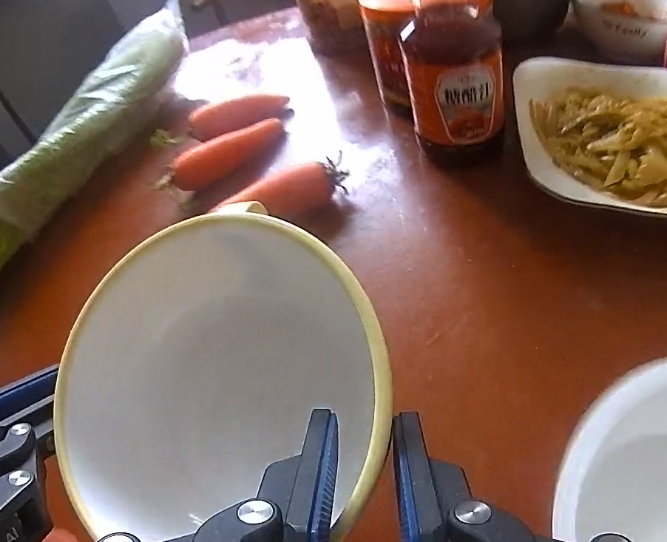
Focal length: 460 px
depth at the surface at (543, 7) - 33.3 cm
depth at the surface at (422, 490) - 8.1 cm
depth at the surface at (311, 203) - 28.7 cm
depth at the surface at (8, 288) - 36.6 cm
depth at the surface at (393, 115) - 34.9 cm
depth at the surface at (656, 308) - 19.6 cm
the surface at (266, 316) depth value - 15.1 cm
